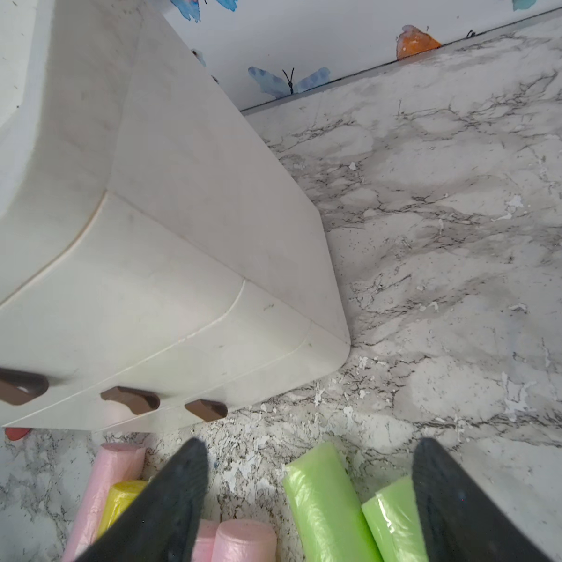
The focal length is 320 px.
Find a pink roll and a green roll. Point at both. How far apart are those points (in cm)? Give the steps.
Pink roll: at (247, 539), depth ≈ 23.8 cm
Green roll: at (324, 504), depth ≈ 22.1 cm
Gap in the image plane ≈ 6.8 cm
Depth gap = 23.8 - 22.1 = 1.7 cm
Distance = √(gap in the image plane² + depth gap²) = √(6.8² + 1.7²) = 7.0 cm
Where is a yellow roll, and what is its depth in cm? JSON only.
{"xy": [125, 490], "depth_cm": 30.9}
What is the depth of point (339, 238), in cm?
35.3
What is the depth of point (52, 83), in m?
0.105
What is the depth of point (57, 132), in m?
0.101
